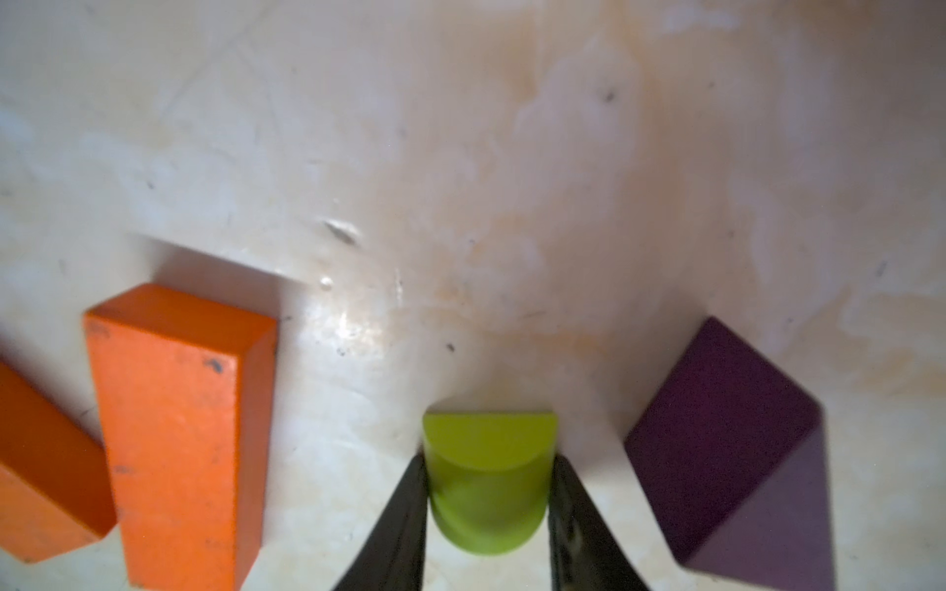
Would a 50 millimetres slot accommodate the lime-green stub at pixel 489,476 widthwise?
yes
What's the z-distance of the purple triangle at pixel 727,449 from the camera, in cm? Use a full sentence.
Along the camera's viewing axis, the purple triangle at pixel 727,449 is 6.7 centimetres out.
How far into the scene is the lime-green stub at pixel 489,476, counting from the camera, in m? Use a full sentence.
In this image, the depth of the lime-green stub at pixel 489,476 is roughly 0.080 metres.
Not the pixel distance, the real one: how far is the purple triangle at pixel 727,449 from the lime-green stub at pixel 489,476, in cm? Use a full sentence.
Between the purple triangle at pixel 727,449 and the lime-green stub at pixel 489,476, the distance is 5.1 centimetres.
